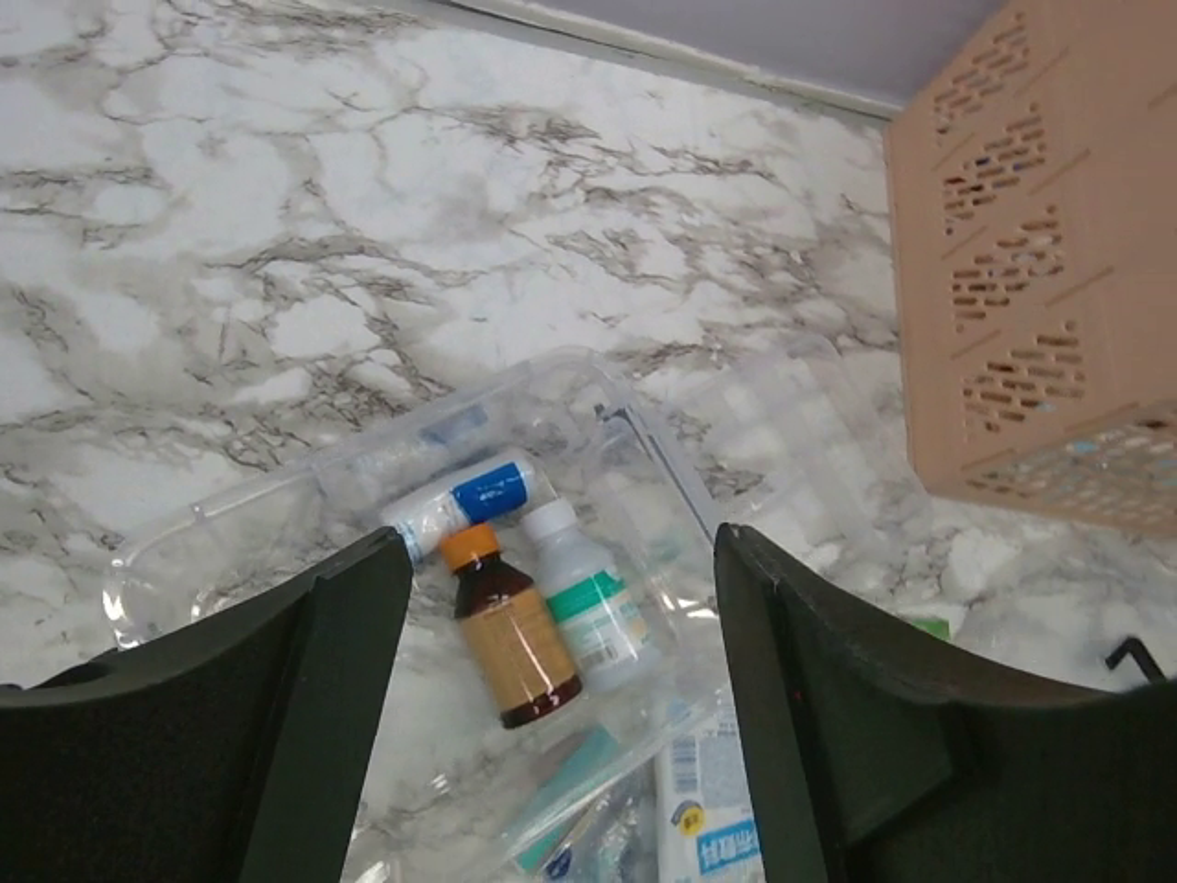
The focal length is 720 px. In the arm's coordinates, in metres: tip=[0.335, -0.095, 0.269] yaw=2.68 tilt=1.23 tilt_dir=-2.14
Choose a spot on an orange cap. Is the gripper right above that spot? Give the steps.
Orange cap: pixel (475, 541)
Going straight down, the gripper lands at: (437, 643)
Offset right in the picture ~ 0.013 m
Offset up in the picture ~ 0.046 m
Picture right, in the arm's axes = (cos(yaw), sin(yaw)) = (cos(2.68), sin(2.68)) = (-0.895, 0.445)
Picture up, in the arm's axes = (-sin(yaw), cos(yaw)) = (-0.445, -0.895)
Move = offset right * picture right + offset up * picture up = 0.013 * (-0.895, 0.445) + 0.046 * (-0.445, -0.895) = (-0.032, -0.035) m
Goal = tip + move = (0.335, -0.095) + (-0.032, -0.035) = (0.303, -0.130) m
Distance to move = sqrt((-0.032)**2 + (-0.035)**2) = 0.047 m
Lined up (within 0.02 m)? 0.047 >= 0.02, so no
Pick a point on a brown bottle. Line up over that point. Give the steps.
Brown bottle: pixel (501, 611)
Going straight down, the gripper lands at: (437, 643)
Offset right in the picture ~ 0.026 m
Offset up in the picture ~ 0.012 m
Picture right, in the arm's axes = (cos(yaw), sin(yaw)) = (cos(2.68), sin(2.68)) = (-0.895, 0.445)
Picture up, in the arm's axes = (-sin(yaw), cos(yaw)) = (-0.445, -0.895)
Move = offset right * picture right + offset up * picture up = 0.026 * (-0.895, 0.445) + 0.012 * (-0.445, -0.895) = (-0.029, 0.001) m
Goal = tip + move = (0.335, -0.095) + (-0.029, 0.001) = (0.306, -0.094) m
Distance to move = sqrt((-0.029)**2 + 0.001**2) = 0.029 m
Lined up before moving (within 0.02 m)? 0.029 >= 0.02, so no
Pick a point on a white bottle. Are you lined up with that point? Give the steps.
White bottle: pixel (591, 602)
Going straight down, the gripper lands at: (437, 643)
Offset right in the picture ~ 0.072 m
Offset up in the picture ~ 0.018 m
Picture right, in the arm's axes = (cos(yaw), sin(yaw)) = (cos(2.68), sin(2.68)) = (-0.895, 0.445)
Picture up, in the arm's axes = (-sin(yaw), cos(yaw)) = (-0.445, -0.895)
Move = offset right * picture right + offset up * picture up = 0.072 * (-0.895, 0.445) + 0.018 * (-0.445, -0.895) = (-0.072, 0.016) m
Goal = tip + move = (0.335, -0.095) + (-0.072, 0.016) = (0.263, -0.079) m
Distance to move = sqrt((-0.072)**2 + 0.016**2) = 0.074 m
Lined up (within 0.02 m)? 0.074 >= 0.02, so no
